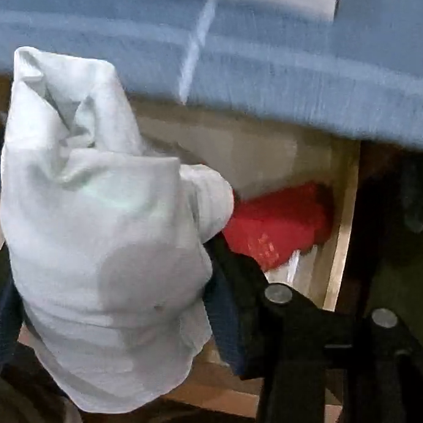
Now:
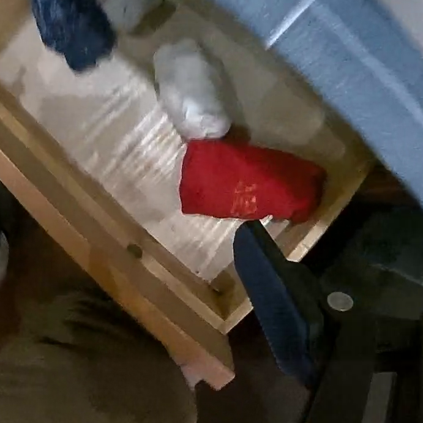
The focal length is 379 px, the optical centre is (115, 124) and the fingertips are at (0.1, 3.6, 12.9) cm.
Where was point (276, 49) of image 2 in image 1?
[191, 99]
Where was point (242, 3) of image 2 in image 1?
[142, 77]
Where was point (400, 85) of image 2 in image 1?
[318, 57]
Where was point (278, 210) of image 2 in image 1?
[300, 242]
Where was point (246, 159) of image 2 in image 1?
[246, 216]
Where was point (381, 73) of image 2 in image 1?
[295, 59]
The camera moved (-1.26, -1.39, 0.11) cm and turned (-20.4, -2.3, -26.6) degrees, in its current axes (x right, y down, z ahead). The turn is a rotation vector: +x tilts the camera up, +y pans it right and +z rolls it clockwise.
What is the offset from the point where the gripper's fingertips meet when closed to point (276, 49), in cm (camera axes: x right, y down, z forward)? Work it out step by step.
Same point in image 1: (191, 99)
Lens distortion: too large to triangulate
Depth by eye ≈ 12.6 cm
Right of the camera ≈ 5.8 cm
Down from the camera ≈ -2.7 cm
Offset = (right, down, depth) - fingertips = (5.8, -2.7, 12.6) - (0.1, 3.6, 12.9) = (5.7, -6.3, -0.3) cm
Between the fingers? no
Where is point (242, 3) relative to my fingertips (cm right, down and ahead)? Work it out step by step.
Same point in image 1: (142, 77)
Lens distortion: too large to triangulate
Depth by eye ≈ 13.0 cm
Right of the camera ≈ 4.7 cm
Down from the camera ≈ -4.5 cm
Offset = (right, down, depth) - fingertips = (4.7, -4.5, 13.0) - (0.1, 3.6, 12.9) = (4.6, -8.1, 0.1) cm
Between the fingers? no
